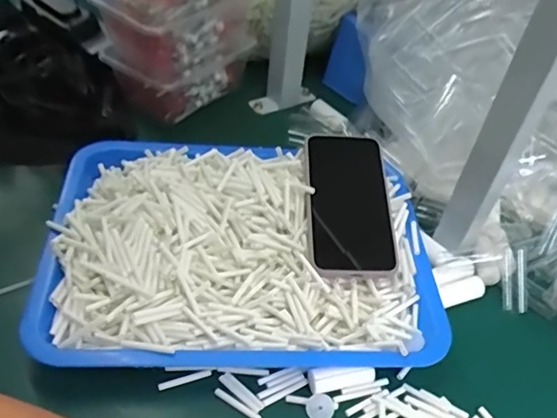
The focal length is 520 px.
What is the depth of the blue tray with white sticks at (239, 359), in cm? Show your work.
Edges: (18, 331), (452, 331)
Real span ≈ 37.8 cm
Apparent span = 452 − 18 = 434 px
Depth = focal length × real span / apparent span = 520 × 37.8 / 434 = 45.3 cm
